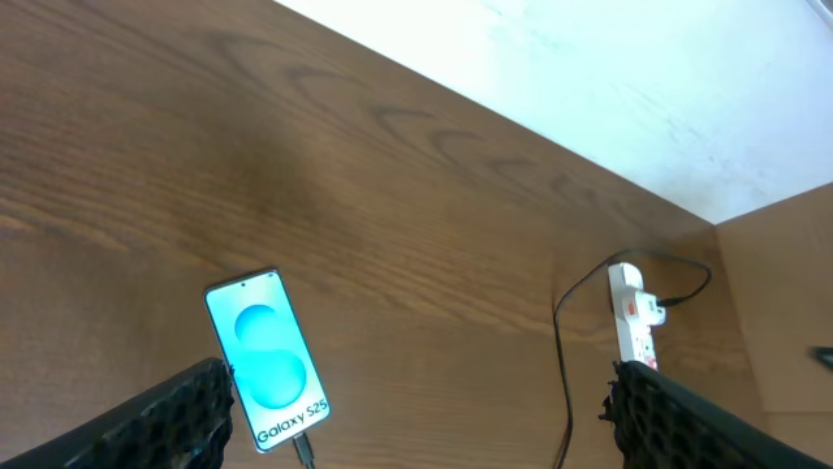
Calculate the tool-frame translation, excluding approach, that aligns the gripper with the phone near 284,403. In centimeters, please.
left: 11.9 cm and down: 22.2 cm
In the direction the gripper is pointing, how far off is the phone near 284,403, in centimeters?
19.5 cm
